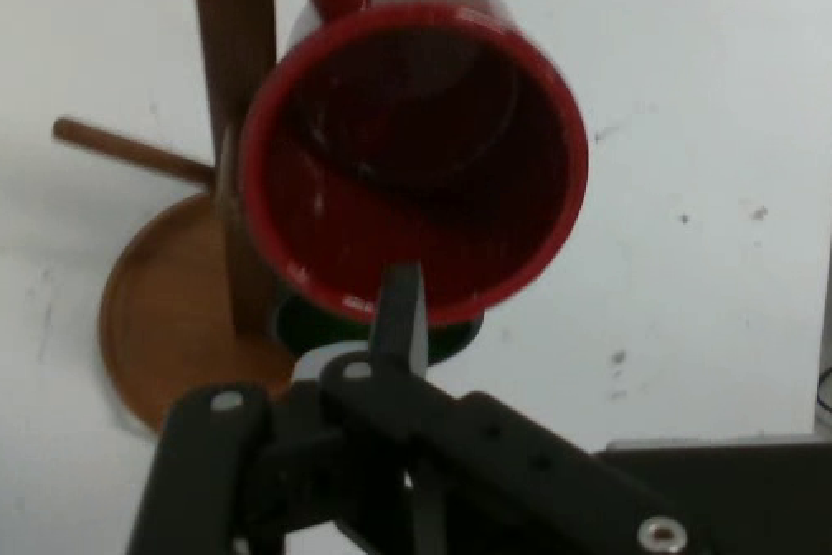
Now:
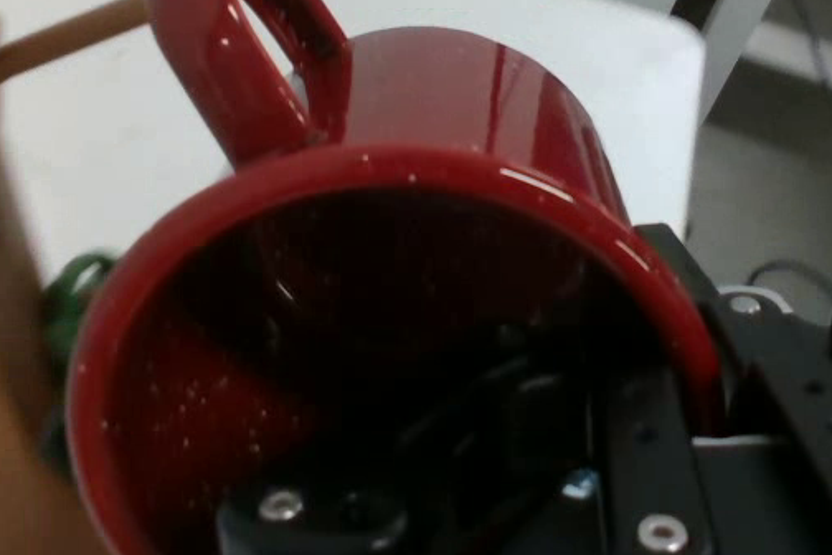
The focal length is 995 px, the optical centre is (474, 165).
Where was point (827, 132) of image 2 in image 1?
out of view
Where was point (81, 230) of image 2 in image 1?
hidden
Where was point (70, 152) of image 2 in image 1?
hidden
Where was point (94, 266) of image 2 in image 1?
hidden
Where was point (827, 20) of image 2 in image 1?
out of view
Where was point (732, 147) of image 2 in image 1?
out of view
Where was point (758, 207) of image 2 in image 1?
out of view
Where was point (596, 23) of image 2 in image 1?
out of view
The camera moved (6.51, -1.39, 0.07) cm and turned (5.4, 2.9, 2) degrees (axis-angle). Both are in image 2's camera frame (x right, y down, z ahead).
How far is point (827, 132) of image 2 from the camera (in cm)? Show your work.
In image 1: out of view, so can't triangulate
Depth: about 150.7 cm
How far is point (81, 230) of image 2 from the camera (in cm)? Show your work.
In image 1: hidden, so can't triangulate
Depth: about 56.0 cm
